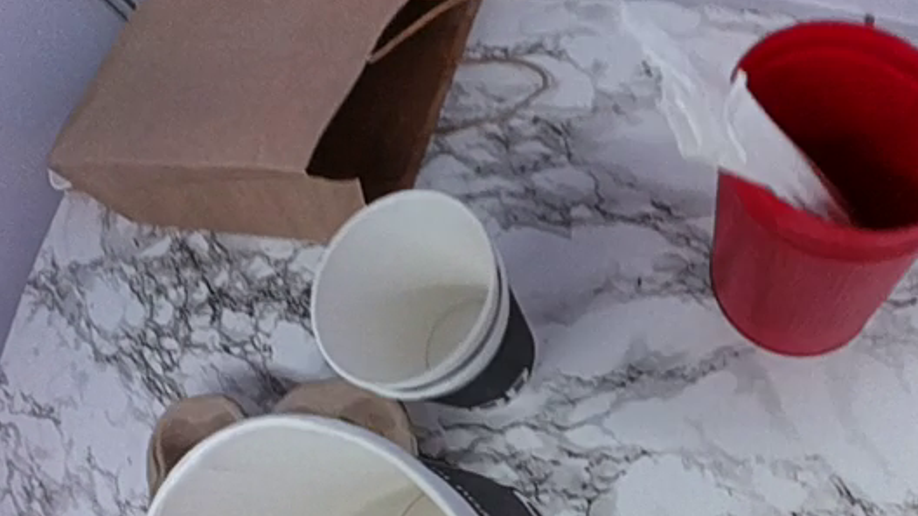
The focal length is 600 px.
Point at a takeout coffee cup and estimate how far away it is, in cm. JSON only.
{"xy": [416, 311], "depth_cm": 27.7}
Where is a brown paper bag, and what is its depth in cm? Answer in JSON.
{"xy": [268, 92], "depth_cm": 33.5}
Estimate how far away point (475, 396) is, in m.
0.296
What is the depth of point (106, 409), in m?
0.451
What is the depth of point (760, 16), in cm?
39.3
